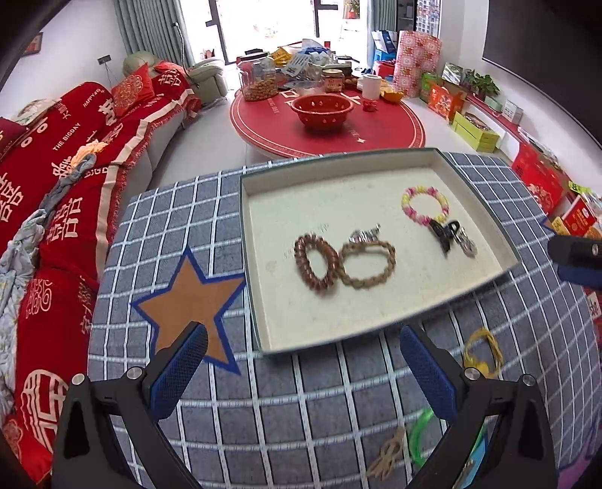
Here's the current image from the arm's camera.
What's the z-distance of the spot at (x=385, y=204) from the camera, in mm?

265 mm

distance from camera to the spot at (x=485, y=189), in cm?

28 cm

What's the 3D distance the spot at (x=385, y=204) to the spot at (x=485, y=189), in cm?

21 cm

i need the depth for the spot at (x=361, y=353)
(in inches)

7 in

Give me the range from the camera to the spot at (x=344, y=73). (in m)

0.83 m

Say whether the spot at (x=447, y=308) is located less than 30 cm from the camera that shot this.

yes

